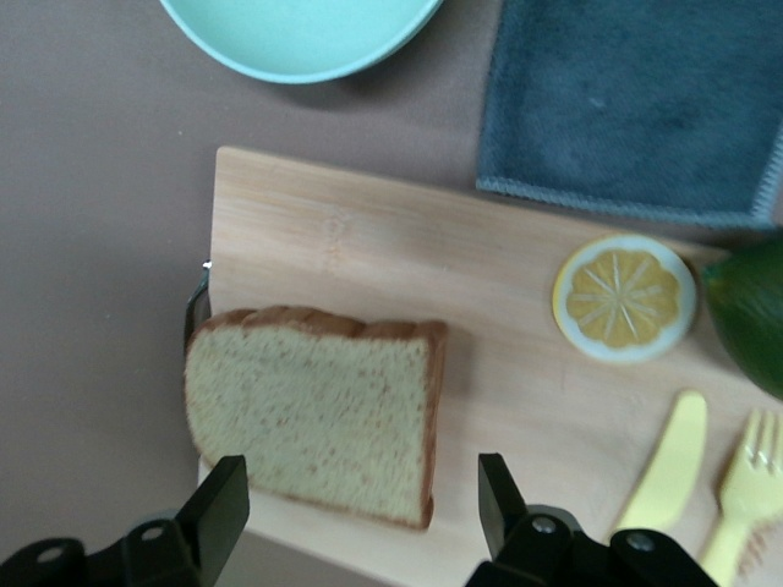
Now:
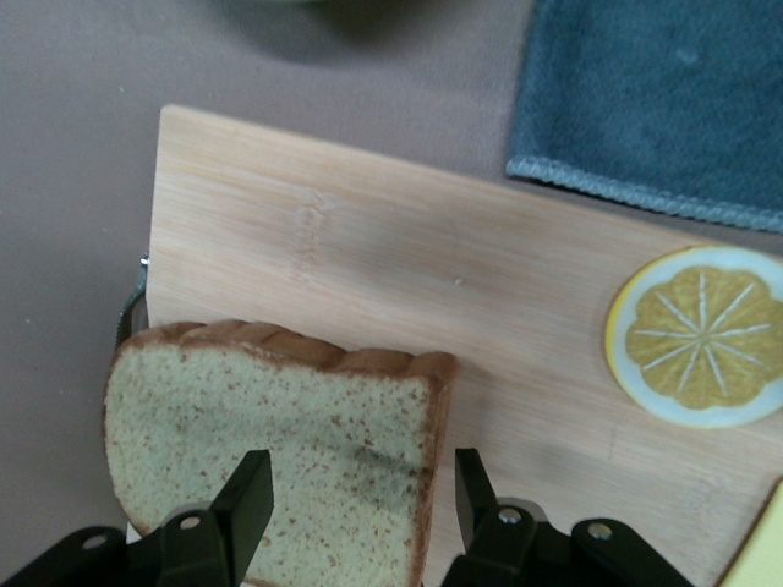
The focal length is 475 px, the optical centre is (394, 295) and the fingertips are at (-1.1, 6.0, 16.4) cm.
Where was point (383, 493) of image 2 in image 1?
[399, 425]
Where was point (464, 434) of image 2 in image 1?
[456, 378]
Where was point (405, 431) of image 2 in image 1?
[413, 378]
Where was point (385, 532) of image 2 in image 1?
[403, 453]
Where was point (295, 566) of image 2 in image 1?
[336, 486]
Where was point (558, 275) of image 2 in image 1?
[516, 260]
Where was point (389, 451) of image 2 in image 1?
[402, 393]
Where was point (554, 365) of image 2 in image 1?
[518, 324]
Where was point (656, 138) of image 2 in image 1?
[581, 159]
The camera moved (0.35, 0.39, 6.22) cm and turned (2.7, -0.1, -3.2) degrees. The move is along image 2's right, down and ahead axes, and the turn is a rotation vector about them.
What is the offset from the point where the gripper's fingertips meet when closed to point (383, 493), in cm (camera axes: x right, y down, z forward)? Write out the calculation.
Match in image 1: (399, 425)
Lens distortion: small
With the camera's turn undone = (399, 425) rotated by (-2.7, 0.1, 3.2) degrees = (392, 449)
Shift in y = 449 − 493 = -44 px
Pixels from centre = 449 − 295 = 154 px
Depth = (focal length × move down − pixels from centre × move ahead) / shift = (475 × 0.39 − 154 × 6.22) / (-44) = (185.25 − 957.88) / (-44) = -772.63 / (-44) = 17.6 cm
Right of the camera = (x − centre x) × depth / focal length = (383 − 394) × 17.6 / 475 = -0.4 cm
Down from the camera = (y − centre y) × depth / focal length = (493 − 295) × 17.6 / 475 = 7.3 cm
Offset = (right, down, depth) − fingertips = (-0.4, 7.3, 17.6) − (-1.1, 6.0, 16.4) = (0.7, 1.3, 1.2) cm
Between the fingers? maybe
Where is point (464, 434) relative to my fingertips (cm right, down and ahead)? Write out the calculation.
Match in image 1: (456, 378)
Lens distortion: small
With the camera's turn undone = (456, 378) rotated by (-2.7, 0.1, 3.2) degrees = (452, 405)
Shift in y = 405 − 434 = -29 px
Pixels from centre = 405 − 295 = 110 px
Depth = (focal length × move down − pixels from centre × move ahead) / shift = (475 × 0.39 − 110 × 6.22) / (-29) = (185.25 − 684.2) / (-29) = -498.95 / (-29) = 17.2 cm
Right of the camera = (x − centre x) × depth / focal length = (464 − 394) × 17.2 / 475 = 2.5 cm
Down from the camera = (y − centre y) × depth / focal length = (434 − 295) × 17.2 / 475 = 5.0 cm
Offset = (right, down, depth) − fingertips = (2.5, 5.0, 17.2) − (-1.1, 6.0, 16.4) = (3.6, -1.0, 0.8) cm
Between the fingers? maybe
